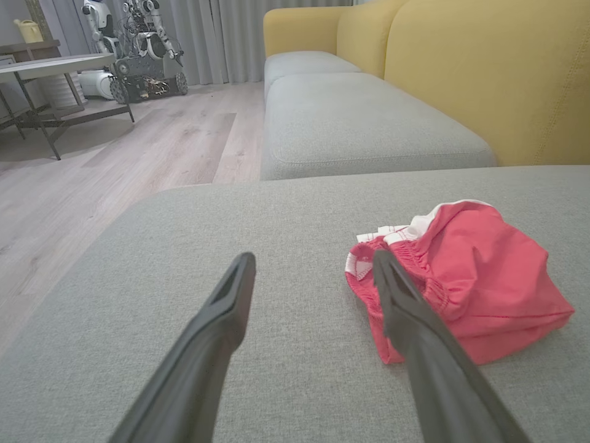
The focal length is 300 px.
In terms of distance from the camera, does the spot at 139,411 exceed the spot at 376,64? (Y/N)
N
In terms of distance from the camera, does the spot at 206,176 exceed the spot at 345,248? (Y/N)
Y
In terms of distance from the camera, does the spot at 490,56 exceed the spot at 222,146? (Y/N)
N
